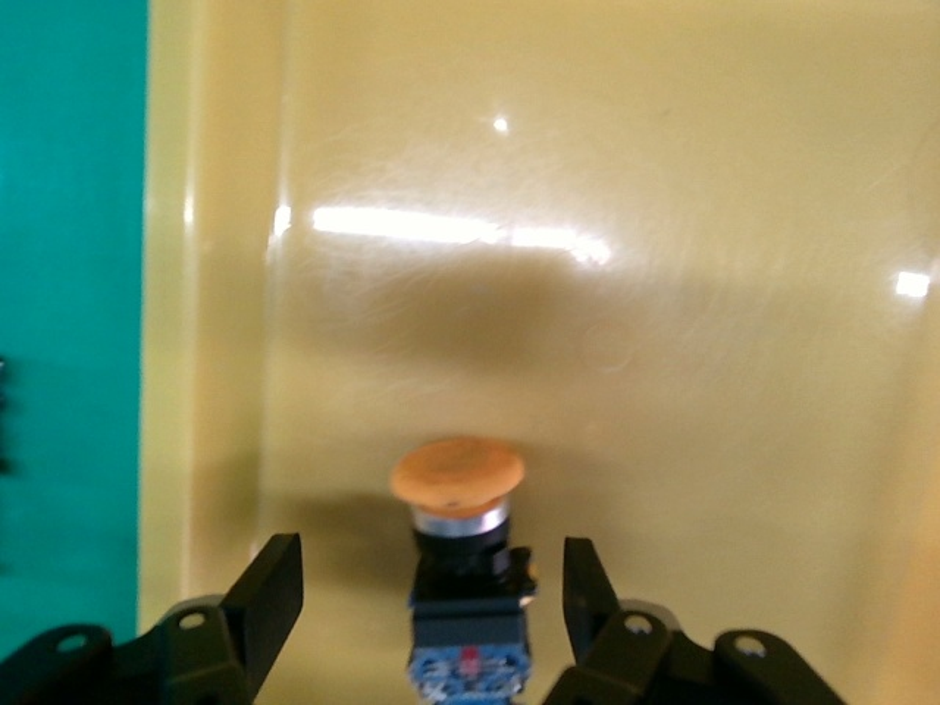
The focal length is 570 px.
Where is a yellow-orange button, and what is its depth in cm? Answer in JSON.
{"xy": [457, 479], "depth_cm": 16.1}
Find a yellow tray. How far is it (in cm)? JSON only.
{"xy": [661, 221], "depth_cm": 17.4}
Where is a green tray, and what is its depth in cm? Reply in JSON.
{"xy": [74, 294], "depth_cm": 18.1}
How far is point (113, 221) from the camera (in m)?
0.177
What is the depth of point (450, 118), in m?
0.170
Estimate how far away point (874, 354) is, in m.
0.179
